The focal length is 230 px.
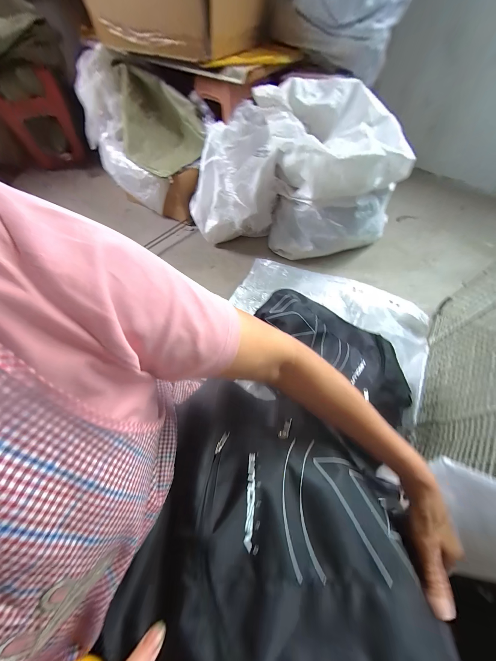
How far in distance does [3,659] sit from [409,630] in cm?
30.7

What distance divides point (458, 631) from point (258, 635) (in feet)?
2.103

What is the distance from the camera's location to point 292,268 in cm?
101.6

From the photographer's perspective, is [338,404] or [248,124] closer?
[338,404]

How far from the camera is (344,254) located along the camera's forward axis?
43.34 inches

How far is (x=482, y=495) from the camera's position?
0.347m

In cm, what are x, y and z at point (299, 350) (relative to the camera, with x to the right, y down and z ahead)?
(6.5, 2.5, 28.9)

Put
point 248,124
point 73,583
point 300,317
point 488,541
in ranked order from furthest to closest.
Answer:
point 248,124
point 300,317
point 488,541
point 73,583

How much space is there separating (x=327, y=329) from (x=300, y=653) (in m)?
0.559

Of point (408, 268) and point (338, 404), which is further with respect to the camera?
point (408, 268)

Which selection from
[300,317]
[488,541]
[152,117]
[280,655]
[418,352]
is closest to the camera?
[280,655]

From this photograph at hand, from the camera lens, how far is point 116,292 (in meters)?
0.142

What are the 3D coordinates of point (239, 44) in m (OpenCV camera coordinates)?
(-0.032, -1.149, 0.920)

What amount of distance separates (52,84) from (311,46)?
4.075 feet

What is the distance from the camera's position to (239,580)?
0.228m

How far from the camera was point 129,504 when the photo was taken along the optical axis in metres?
0.189

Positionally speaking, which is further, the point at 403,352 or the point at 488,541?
the point at 403,352

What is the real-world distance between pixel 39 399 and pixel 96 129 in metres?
1.550

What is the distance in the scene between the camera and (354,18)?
802 millimetres

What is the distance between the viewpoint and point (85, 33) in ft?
3.481

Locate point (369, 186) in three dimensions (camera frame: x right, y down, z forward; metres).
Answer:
(0.425, -0.503, 0.798)

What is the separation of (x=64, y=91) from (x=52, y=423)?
182.6 cm

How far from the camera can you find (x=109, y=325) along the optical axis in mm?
135
